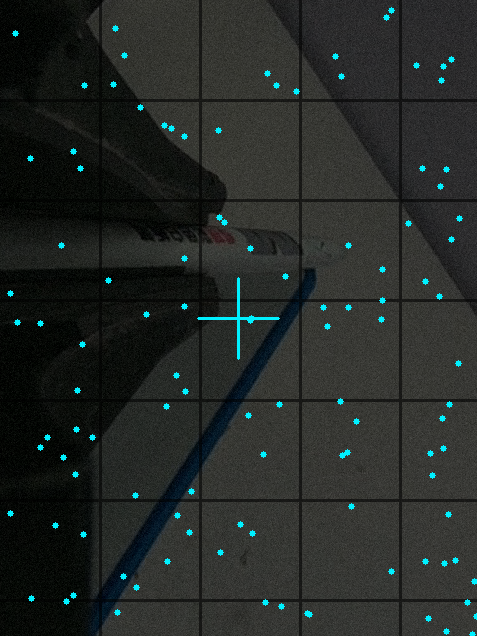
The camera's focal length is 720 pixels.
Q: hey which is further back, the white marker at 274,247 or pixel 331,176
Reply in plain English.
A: Pixel 331,176 is deeper.
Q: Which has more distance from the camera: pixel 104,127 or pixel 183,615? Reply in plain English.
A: Pixel 183,615 is the farther one.
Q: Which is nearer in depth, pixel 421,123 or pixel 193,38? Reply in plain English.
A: Pixel 193,38 is nearer.
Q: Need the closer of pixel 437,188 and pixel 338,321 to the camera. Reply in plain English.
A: Pixel 338,321, it seems.
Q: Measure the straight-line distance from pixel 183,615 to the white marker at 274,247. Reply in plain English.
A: My estimate is 40 centimetres.
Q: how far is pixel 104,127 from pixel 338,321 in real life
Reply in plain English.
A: Just about 61 centimetres.
